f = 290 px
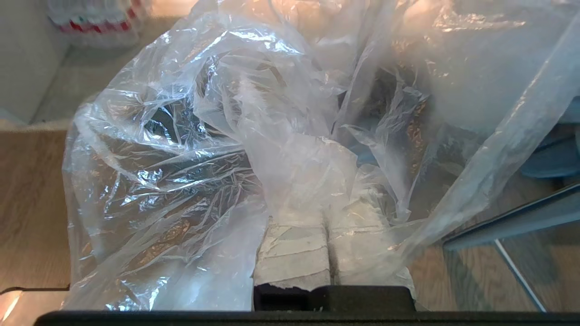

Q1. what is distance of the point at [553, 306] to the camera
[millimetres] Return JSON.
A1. {"value_mm": 641}

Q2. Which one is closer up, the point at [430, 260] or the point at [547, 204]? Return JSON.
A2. {"value": "point at [547, 204]"}

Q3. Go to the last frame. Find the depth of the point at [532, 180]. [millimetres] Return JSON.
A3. {"value_mm": 785}

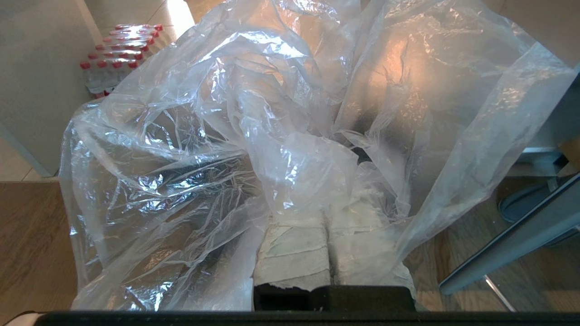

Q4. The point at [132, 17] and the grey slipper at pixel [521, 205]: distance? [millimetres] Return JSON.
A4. {"value_mm": 2240}

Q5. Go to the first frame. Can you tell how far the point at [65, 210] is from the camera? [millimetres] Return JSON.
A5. {"value_mm": 749}

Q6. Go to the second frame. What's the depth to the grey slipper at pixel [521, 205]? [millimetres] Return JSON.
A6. {"value_mm": 840}

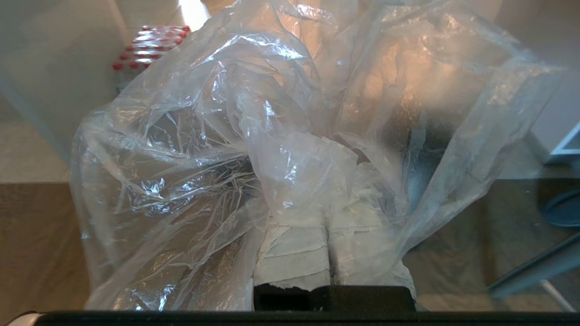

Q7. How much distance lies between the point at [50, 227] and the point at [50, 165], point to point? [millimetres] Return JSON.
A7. {"value_mm": 276}

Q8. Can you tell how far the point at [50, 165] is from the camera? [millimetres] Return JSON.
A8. {"value_mm": 1000}

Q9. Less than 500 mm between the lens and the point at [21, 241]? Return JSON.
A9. {"value": false}

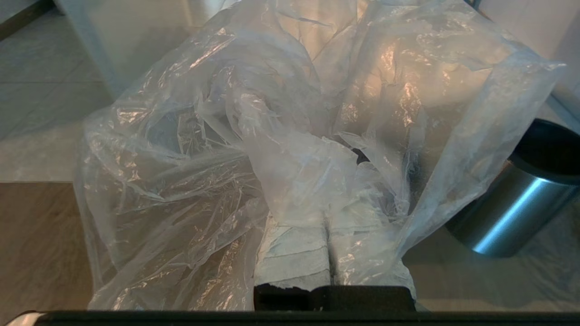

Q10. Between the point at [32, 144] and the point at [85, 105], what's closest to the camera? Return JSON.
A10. {"value": "point at [32, 144]"}

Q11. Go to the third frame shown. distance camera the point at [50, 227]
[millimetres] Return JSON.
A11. {"value_mm": 836}

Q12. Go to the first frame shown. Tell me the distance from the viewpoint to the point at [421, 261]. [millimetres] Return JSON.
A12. {"value_mm": 691}

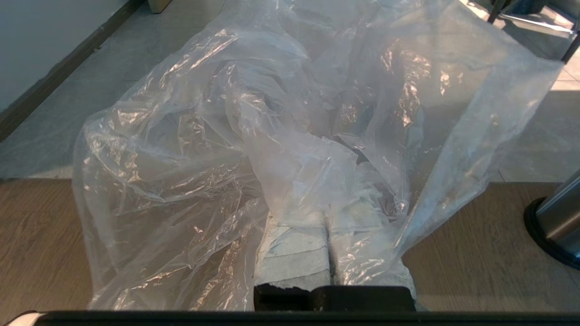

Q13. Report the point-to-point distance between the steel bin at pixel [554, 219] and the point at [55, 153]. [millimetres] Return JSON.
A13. {"value_mm": 1554}

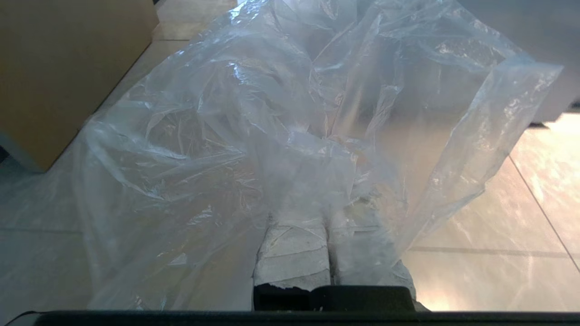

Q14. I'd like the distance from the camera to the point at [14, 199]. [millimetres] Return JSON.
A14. {"value_mm": 903}

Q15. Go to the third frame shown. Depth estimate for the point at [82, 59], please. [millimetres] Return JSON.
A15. {"value_mm": 935}

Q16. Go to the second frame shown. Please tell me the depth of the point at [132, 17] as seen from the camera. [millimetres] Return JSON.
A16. {"value_mm": 1865}

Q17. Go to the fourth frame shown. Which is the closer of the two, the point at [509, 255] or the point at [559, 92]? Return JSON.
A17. {"value": "point at [509, 255]"}

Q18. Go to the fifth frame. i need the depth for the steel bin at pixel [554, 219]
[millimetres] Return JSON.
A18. {"value_mm": 744}

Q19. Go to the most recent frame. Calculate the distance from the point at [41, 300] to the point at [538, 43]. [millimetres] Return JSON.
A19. {"value_mm": 1518}

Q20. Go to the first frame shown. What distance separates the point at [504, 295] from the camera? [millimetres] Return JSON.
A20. {"value_mm": 652}

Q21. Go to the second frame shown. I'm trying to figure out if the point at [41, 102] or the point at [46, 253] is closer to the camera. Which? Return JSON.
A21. {"value": "point at [46, 253]"}

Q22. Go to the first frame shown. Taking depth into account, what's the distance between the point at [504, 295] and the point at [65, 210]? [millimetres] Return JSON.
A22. {"value_mm": 1078}

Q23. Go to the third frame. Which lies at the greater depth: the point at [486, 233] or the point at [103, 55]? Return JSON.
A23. {"value": "point at [103, 55]"}

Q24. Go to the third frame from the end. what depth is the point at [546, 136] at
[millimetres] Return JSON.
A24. {"value_mm": 677}

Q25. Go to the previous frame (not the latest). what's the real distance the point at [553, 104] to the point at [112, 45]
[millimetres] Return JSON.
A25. {"value_mm": 2146}

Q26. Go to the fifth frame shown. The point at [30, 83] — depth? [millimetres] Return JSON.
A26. {"value_mm": 1209}

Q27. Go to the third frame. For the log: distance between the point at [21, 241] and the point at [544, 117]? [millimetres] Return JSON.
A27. {"value_mm": 1603}

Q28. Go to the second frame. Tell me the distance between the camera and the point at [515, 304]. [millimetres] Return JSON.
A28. {"value_mm": 692}

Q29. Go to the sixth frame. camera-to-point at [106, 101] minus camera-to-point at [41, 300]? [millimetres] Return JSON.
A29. {"value_mm": 488}

